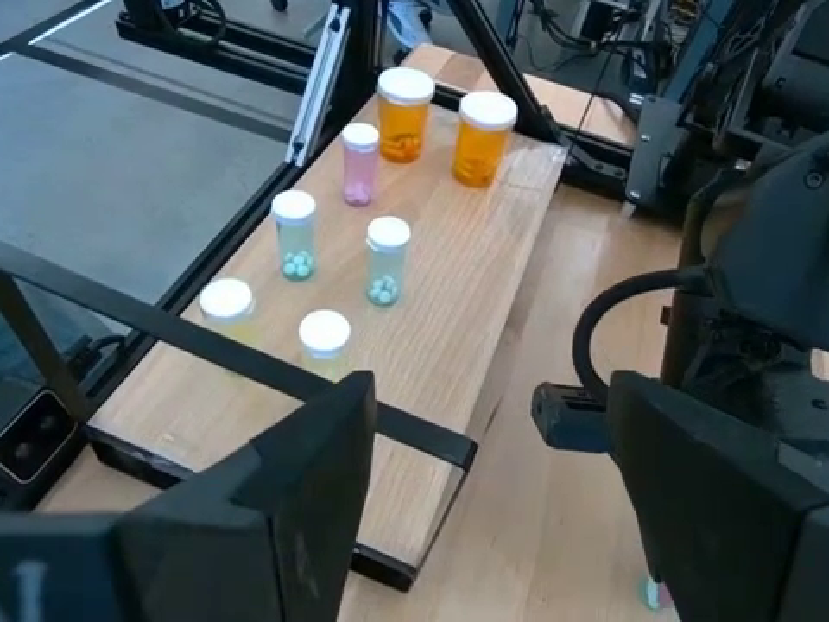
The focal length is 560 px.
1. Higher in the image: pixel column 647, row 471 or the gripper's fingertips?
the gripper's fingertips
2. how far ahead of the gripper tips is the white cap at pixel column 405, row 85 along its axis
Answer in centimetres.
about 38.7 centimeters
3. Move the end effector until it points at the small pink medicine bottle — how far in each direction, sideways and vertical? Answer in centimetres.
left 7.0 centimeters; up 3.3 centimeters
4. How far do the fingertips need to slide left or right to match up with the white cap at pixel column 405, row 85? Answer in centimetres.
left 4.0 centimeters
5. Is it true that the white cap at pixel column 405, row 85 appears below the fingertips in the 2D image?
no
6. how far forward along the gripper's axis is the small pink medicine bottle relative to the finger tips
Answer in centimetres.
about 32.8 centimeters
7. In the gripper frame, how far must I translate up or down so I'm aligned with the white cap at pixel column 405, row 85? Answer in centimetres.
up 6.6 centimeters
